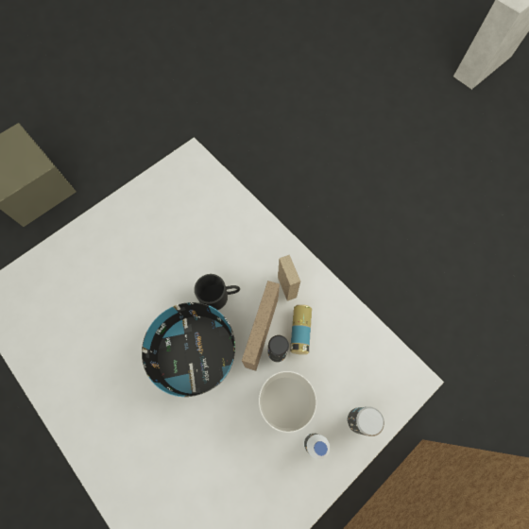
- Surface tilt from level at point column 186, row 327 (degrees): 0
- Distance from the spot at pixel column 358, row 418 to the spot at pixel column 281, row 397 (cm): 22
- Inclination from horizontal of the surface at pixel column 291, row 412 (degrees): 0
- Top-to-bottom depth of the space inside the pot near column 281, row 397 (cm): 12
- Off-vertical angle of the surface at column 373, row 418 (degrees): 90
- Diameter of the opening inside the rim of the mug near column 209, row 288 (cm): 8
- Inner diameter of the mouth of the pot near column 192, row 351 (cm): 24
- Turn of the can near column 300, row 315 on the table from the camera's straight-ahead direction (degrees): 7
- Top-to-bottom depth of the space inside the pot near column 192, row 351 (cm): 11
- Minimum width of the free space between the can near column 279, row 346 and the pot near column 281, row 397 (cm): 4
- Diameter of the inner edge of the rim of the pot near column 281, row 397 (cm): 14
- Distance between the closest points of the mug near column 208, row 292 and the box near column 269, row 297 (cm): 8
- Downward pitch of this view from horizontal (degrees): 69
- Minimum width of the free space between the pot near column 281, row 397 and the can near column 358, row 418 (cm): 10
